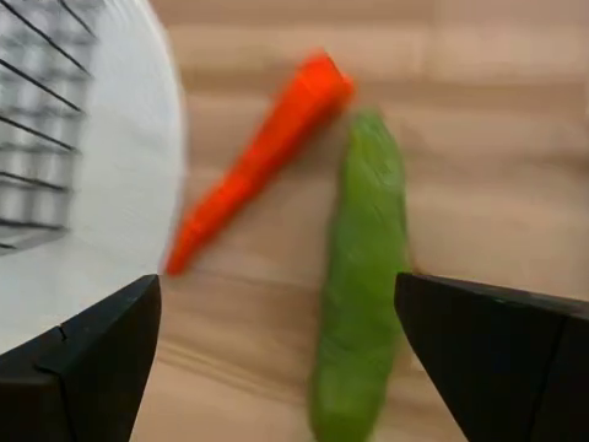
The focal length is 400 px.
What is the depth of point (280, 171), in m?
0.229
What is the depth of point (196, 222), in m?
0.228
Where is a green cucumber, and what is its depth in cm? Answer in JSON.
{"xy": [365, 270], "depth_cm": 19.8}
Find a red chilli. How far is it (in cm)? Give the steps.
Location: (260, 161)
Edges: (176, 235), (339, 70)
Size in pixels = √((339 − 176)² + (235 − 70)²) = 232 px
Actual size ≈ 12.9 cm
Distance from the camera = focal length × actual size / size in pixels = 400 × 12.9 / 232 = 22.2 cm
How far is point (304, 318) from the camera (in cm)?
22.2
